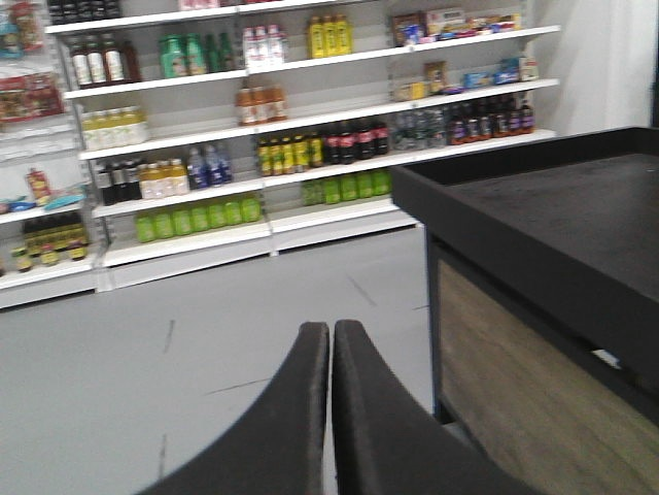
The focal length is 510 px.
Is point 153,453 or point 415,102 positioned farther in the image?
point 415,102

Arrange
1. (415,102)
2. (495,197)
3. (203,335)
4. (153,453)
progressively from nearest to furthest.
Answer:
(495,197), (153,453), (203,335), (415,102)

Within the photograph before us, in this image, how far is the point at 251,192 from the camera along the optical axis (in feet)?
9.611

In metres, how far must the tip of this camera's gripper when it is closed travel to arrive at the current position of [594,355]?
0.749

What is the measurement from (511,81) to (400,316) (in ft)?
5.991

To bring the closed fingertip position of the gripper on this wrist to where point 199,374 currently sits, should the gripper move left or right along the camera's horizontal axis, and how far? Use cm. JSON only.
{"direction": "left", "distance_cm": 45.6}

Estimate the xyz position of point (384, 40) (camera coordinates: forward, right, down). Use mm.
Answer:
(3004, 333, -1127)

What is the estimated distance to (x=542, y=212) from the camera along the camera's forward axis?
101.8 cm

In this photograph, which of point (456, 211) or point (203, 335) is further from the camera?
point (203, 335)

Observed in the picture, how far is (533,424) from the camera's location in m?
0.938

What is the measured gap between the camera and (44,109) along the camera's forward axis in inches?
105.50

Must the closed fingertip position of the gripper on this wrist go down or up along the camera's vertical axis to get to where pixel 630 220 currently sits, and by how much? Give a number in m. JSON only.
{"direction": "up", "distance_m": 0.052}

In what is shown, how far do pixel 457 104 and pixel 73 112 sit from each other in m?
2.153

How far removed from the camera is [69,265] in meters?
2.641

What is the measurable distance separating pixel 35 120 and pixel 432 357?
95.38 inches

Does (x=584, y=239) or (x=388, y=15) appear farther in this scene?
(x=388, y=15)

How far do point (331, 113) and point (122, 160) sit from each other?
1173 mm

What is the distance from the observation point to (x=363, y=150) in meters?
2.967

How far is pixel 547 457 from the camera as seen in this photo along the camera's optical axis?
913 mm

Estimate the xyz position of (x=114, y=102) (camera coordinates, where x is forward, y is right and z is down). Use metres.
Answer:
(2.762, -1.148, -0.699)

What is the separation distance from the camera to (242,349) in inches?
76.29

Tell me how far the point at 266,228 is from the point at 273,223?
0.073 metres

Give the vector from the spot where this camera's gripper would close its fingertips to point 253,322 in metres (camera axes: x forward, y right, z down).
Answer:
(2.010, -0.310, 0.347)

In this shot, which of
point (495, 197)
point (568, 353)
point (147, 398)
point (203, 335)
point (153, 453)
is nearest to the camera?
point (568, 353)

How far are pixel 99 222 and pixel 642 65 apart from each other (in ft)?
9.981

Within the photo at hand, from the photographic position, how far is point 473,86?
3091 mm

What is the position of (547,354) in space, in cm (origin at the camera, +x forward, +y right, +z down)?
(86.1, 36.8, 20.5)
